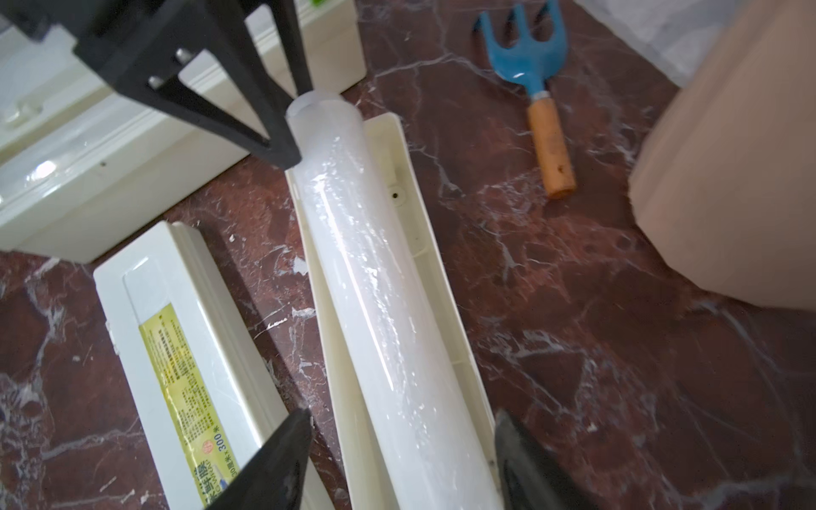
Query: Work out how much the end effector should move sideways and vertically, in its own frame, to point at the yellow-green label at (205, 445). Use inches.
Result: Shift 5.3 in left and 4.3 in down.
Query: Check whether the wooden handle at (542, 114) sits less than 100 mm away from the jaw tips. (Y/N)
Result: N.
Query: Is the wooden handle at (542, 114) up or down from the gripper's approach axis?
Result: The gripper should go up.
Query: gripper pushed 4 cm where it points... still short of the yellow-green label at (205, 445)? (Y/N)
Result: Y.
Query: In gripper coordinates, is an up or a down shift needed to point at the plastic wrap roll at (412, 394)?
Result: You'd move down.
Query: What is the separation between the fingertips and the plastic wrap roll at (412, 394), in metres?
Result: 0.054 m, roughly.
